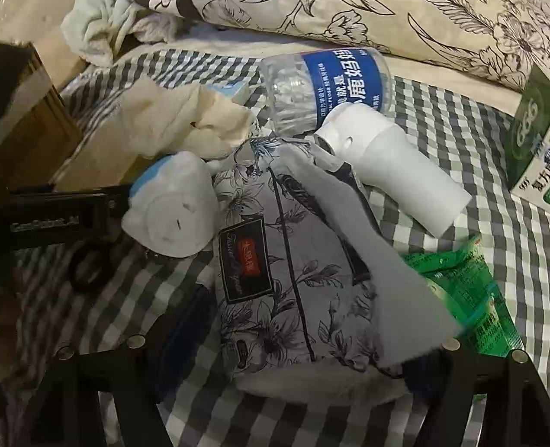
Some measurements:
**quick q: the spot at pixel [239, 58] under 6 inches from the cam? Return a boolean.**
false

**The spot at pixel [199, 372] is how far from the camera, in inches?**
approximately 4.2 inches

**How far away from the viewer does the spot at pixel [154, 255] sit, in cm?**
approximately 14.8 centimeters

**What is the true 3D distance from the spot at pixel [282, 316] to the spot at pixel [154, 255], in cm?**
approximately 8.8 centimeters

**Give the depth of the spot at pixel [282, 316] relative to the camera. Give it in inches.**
approximately 4.1 inches

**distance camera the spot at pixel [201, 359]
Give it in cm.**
approximately 11.2 centimeters

